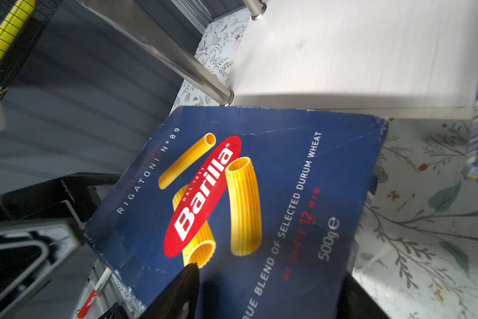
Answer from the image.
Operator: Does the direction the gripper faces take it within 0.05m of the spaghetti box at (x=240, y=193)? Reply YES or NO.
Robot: YES.
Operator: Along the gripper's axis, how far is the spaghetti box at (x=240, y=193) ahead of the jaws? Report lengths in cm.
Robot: Along where the gripper points, the separation between its tips and the spaghetti box at (x=240, y=193) is 3.4cm.
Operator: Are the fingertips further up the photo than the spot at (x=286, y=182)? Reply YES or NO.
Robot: NO.
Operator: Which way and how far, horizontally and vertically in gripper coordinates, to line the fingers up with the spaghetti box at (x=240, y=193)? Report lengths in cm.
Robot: To line the gripper up with the spaghetti box at (x=240, y=193) in its own frame, it should move 1.2cm left and 2.2cm up.
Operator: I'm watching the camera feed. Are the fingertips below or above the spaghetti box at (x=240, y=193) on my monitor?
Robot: The fingertips appear below the spaghetti box at (x=240, y=193) in the 2D image.
